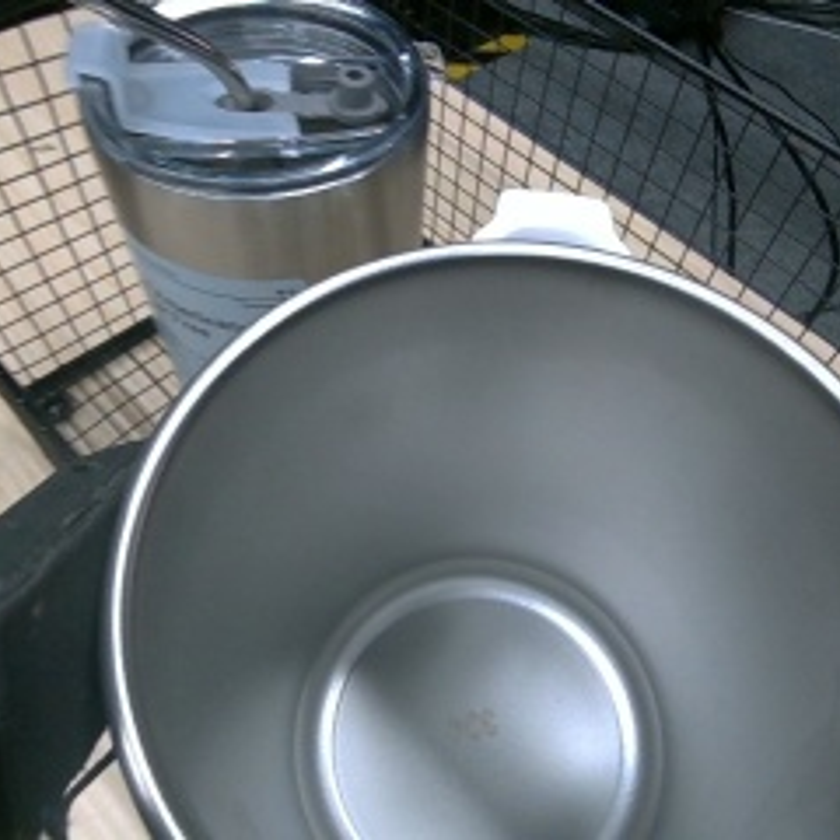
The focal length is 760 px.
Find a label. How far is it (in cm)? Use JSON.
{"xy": [208, 306], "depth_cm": 20.3}
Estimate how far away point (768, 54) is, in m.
1.664
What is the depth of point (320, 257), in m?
0.192
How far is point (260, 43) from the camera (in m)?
0.207
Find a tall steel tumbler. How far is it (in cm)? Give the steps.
Position in the image: (267, 194)
Edges: (118, 208), (427, 95)
Span in the image = √((427 − 118)² + (208 − 95)²) = 329 px
Physical span ≈ 8.2 cm
Distance from the camera = focal length × physical span / span in the image = 760 × 8.2 / 329 = 18.9 cm
